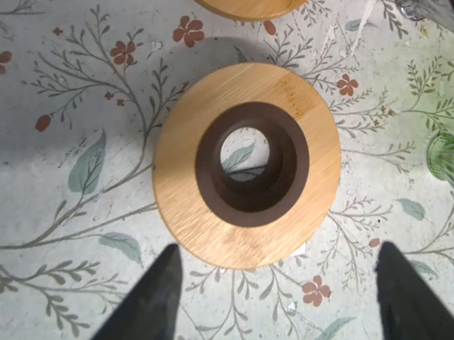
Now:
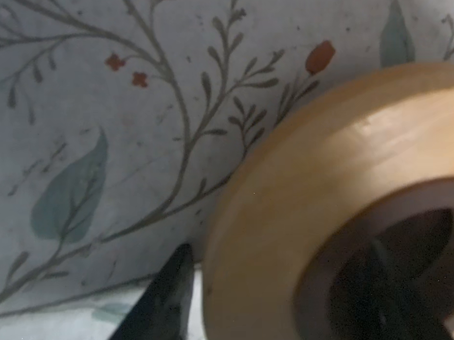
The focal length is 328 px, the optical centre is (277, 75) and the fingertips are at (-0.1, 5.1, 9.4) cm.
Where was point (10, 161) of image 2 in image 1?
[60, 149]
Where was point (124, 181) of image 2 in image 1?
[114, 156]
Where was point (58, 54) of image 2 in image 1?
[83, 94]
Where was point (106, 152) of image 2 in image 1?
[105, 141]
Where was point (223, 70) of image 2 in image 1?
[159, 94]
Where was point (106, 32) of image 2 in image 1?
[104, 82]
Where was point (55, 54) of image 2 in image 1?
[82, 95]
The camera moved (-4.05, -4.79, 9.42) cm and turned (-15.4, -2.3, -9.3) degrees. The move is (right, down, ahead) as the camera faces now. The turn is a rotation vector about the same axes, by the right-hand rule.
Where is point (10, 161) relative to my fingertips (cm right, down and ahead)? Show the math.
Same point in image 1: (60, 149)
Lens distortion: small
Without the rotation = (60, 149) rotated by (15.4, 2.3, 9.3) degrees = (79, 26)
Parallax in y = 26 - 161 = -135 px
Pixels from centre = 26 - 75 = -49 px
Depth = (focal length * move down - pixels from centre * move ahead) / parallax = (328 * (-4.79) - (-49) * 9.42) / (-135) = (-1571.12 - (-461.58)) / (-135) = -1109.54 / (-135) = 8.2 cm
Right of the camera ≈ -6.7 cm
Down from the camera ≈ 2.0 cm
From the fingertips = (right, down, depth) - fingertips = (-6.7, 2.0, 8.2) - (-0.1, 5.1, 9.4) = (-6.6, -3.1, -1.2) cm
Between the fingers? no
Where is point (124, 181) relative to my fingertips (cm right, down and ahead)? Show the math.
Same point in image 1: (114, 156)
Lens distortion: small
Without the rotation = (114, 156) rotated by (15.4, 2.3, 9.3) degrees = (129, 41)
Parallax in y = 41 - 181 = -140 px
Pixels from centre = 41 - 75 = -34 px
Depth = (focal length * move down - pixels from centre * move ahead) / parallax = (328 * (-4.79) - (-34) * 9.42) / (-140) = (-1571.12 - (-320.28)) / (-140) = -1250.84 / (-140) = 8.9 cm
Right of the camera ≈ -4.2 cm
Down from the camera ≈ 2.7 cm
From the fingertips = (right, down, depth) - fingertips = (-4.2, 2.7, 8.9) - (-0.1, 5.1, 9.4) = (-4.1, -2.4, -0.5) cm
Between the fingers? no
